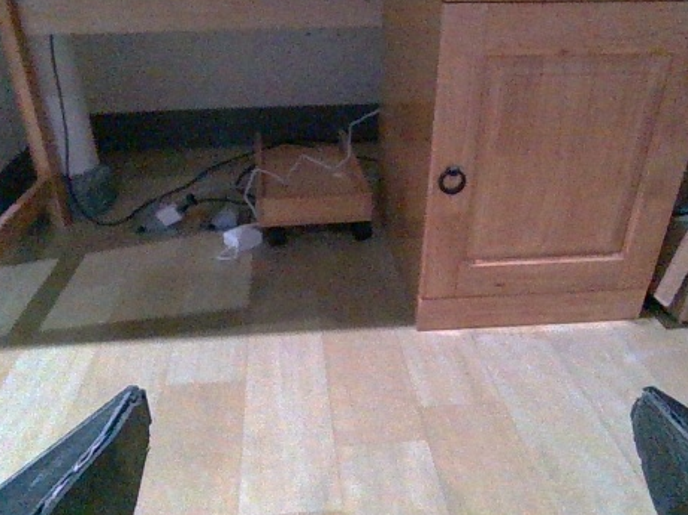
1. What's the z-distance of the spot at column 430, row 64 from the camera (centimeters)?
I'd estimate 86.7 centimeters.
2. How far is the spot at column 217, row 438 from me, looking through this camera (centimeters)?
Close to 82.1 centimeters.
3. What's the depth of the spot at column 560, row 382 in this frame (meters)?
It's about 0.907 meters away.
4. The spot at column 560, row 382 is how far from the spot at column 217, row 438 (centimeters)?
About 52.0 centimeters.
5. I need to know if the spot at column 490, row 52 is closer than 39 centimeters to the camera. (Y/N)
N
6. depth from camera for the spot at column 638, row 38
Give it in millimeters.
It's roughly 830 millimeters from the lens.
